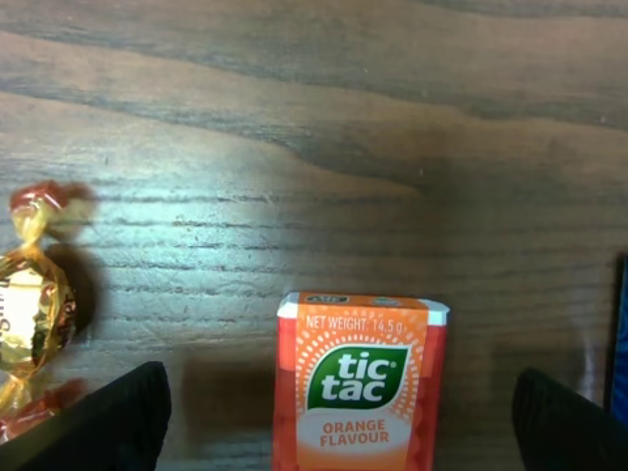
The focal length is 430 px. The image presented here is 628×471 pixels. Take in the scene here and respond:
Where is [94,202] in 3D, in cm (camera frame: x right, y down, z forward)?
(-5.2, -0.8, 10.2)

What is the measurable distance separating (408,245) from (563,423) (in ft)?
0.161

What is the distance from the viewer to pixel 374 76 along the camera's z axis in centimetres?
10.2

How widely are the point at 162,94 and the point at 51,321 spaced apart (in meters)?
0.056

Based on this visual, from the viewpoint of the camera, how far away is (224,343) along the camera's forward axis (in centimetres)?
10.4

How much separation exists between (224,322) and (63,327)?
0.035 meters

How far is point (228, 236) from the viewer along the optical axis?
0.103 meters

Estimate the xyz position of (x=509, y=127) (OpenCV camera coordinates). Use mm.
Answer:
(49, -27, 104)

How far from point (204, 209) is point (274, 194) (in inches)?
0.67

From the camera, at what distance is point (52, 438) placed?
0.067 metres

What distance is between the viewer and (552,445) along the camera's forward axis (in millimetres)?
73

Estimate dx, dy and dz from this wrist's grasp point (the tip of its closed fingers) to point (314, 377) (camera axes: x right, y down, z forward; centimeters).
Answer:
(-0.4, -0.8, -1.2)

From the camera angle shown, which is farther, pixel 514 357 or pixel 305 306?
pixel 514 357

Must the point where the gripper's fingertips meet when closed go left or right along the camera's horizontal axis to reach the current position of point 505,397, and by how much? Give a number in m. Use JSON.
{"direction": "right", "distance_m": 0.045}

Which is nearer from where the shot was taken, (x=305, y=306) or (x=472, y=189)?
(x=305, y=306)

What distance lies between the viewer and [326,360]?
8.4 centimetres

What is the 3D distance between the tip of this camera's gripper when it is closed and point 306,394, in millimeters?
13

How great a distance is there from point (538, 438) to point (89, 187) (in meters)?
0.110

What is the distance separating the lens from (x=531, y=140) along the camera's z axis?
0.105 metres

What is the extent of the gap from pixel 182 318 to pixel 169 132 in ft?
0.146

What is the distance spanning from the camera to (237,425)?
0.346ft

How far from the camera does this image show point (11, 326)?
0.091m

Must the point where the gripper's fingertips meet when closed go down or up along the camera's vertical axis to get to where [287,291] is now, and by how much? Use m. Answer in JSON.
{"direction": "up", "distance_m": 0.022}

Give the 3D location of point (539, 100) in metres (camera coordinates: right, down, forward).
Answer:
(0.057, -0.034, 0.104)
